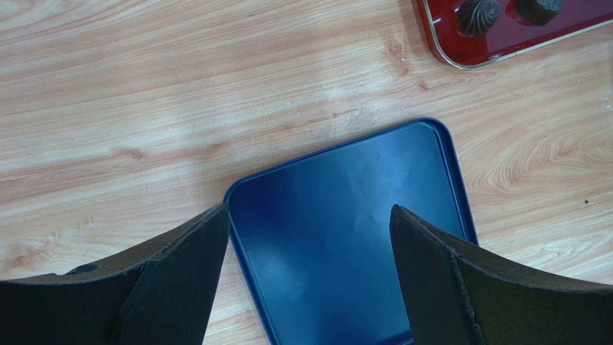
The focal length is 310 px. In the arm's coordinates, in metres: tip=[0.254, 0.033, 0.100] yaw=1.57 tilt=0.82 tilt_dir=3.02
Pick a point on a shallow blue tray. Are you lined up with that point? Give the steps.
Shallow blue tray: pixel (312, 206)
Where the gripper would land if lowered straight down: (294, 192)
Error right in the image ≈ 0.014 m
Error up in the image ≈ -0.011 m
Image right, in the arm's axes = (cos(yaw), sin(yaw)) = (cos(1.57), sin(1.57)) = (0.001, 1.000)
Image up, in the arm's axes = (-sin(yaw), cos(yaw)) = (-1.000, 0.001)
Move = error right · image right + error up · image up = 0.014 · (0.001, 1.000) + (-0.011) · (-1.000, 0.001) = (0.011, 0.014) m
Goal = tip + move = (0.254, 0.033) + (0.011, 0.014) = (0.265, 0.047) m
Length of the move = √(0.011² + 0.014²) = 0.018 m
Lined up (within 0.02 m)? 0.018 < 0.02, so yes
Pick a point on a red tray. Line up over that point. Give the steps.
Red tray: pixel (514, 37)
Where the gripper would land if lowered straight down: (294, 192)
Error right in the image ≈ 0.179 m
Error up in the image ≈ 0.128 m
Image right, in the arm's axes = (cos(yaw), sin(yaw)) = (cos(1.57), sin(1.57)) = (0.001, 1.000)
Image up, in the arm's axes = (-sin(yaw), cos(yaw)) = (-1.000, 0.001)
Move = error right · image right + error up · image up = 0.179 · (0.001, 1.000) + 0.128 · (-1.000, 0.001) = (-0.128, 0.179) m
Goal = tip + move = (0.254, 0.033) + (-0.128, 0.179) = (0.126, 0.212) m
Length of the move = √((-0.128)² + 0.179²) = 0.220 m
Already lined up (within 0.02 m)? 0.220 ≥ 0.02, so no
